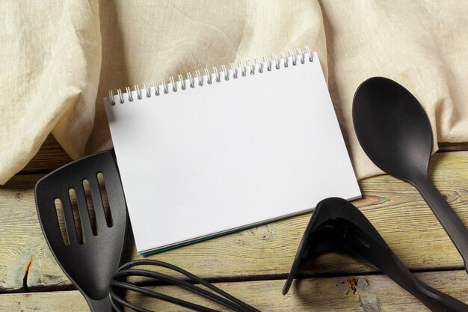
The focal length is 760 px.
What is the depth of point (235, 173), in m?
0.713
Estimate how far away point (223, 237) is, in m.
0.706
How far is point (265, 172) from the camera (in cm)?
71.4
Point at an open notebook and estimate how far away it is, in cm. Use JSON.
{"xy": [228, 149], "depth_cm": 71.8}
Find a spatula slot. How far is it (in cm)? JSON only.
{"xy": [105, 199], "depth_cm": 71.8}
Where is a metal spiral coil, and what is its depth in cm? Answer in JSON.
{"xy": [214, 75], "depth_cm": 73.7}
